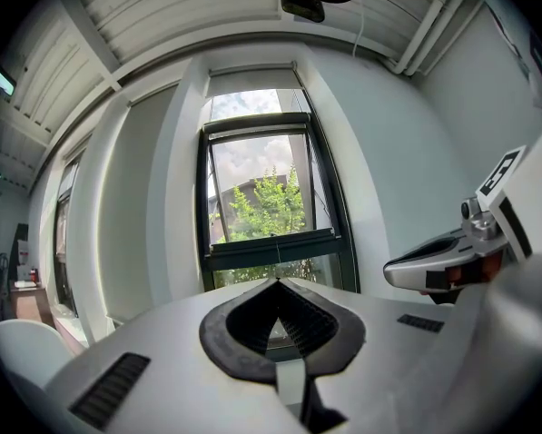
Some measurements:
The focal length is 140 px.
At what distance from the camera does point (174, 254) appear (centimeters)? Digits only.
42.6

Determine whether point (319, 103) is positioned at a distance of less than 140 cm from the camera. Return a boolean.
true

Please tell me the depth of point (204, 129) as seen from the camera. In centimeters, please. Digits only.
74.7

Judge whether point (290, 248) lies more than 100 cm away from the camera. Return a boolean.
false

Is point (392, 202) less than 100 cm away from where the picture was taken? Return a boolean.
true

